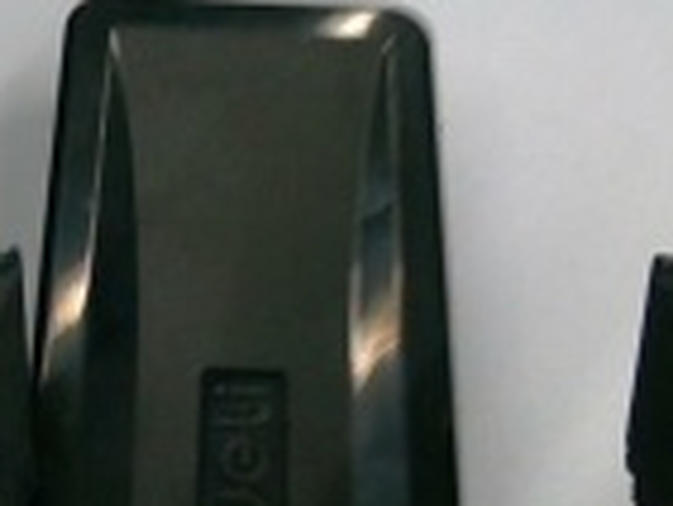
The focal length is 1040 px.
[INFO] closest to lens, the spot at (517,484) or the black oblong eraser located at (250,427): The black oblong eraser located at (250,427)
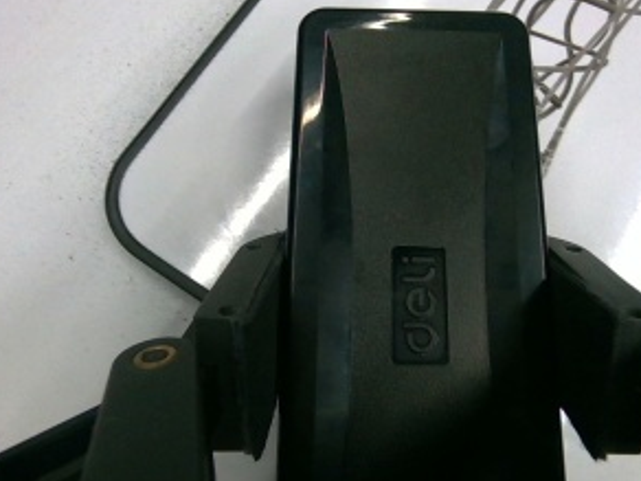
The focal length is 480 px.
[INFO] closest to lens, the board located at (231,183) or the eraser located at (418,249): The eraser
